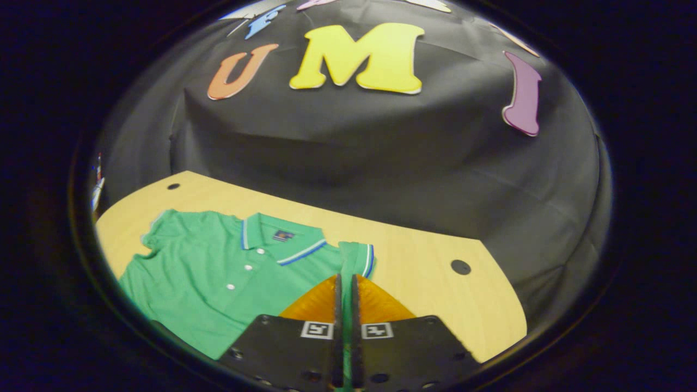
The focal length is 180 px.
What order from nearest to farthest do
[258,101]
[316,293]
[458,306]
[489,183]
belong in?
[316,293]
[458,306]
[489,183]
[258,101]

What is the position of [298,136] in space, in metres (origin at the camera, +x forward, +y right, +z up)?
(0.395, -0.129, 0.180)

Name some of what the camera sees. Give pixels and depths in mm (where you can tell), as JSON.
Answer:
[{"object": "shirt", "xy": [218, 277], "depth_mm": 182}, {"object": "sleeve", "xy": [357, 258]}]

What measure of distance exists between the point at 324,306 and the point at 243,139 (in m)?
0.543

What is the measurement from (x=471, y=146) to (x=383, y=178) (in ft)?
0.781

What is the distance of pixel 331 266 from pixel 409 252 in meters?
0.171

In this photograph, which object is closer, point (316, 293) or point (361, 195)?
point (316, 293)

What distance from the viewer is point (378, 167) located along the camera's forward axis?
15.84 inches

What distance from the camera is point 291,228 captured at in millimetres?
329

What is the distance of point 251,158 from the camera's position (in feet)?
1.503

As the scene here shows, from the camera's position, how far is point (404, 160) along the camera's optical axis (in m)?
0.379

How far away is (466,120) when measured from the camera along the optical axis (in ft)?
0.929

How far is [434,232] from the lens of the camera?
448 millimetres

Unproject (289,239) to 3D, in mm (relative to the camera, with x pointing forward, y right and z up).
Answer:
(297, -109, -80)

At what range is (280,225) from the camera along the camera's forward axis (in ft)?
1.088

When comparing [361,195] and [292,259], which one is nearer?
[292,259]

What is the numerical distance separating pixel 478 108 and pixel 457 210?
0.986 feet

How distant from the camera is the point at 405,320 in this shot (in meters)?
0.064
